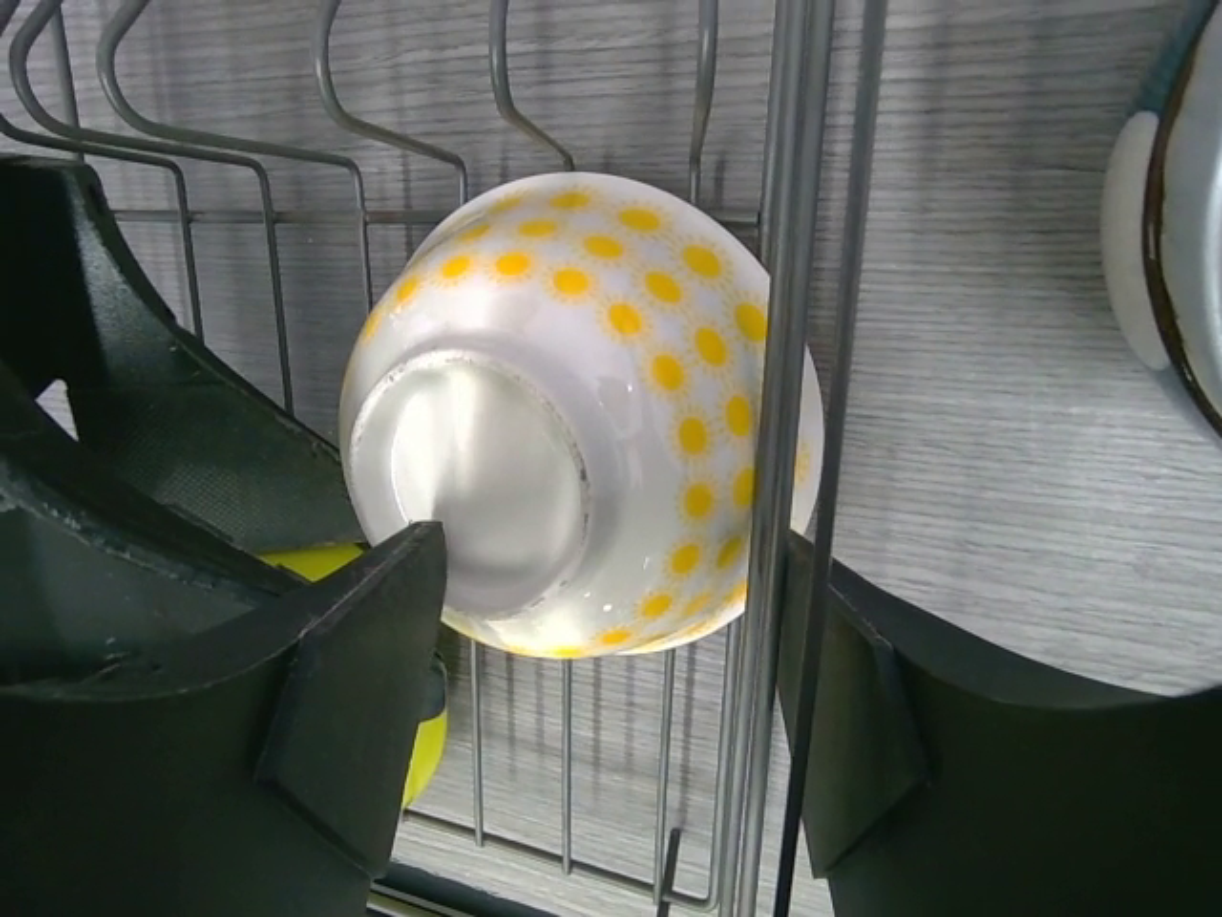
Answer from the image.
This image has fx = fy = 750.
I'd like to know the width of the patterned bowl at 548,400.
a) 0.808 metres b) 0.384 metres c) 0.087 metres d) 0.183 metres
c
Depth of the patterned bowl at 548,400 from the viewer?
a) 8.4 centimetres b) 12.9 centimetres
b
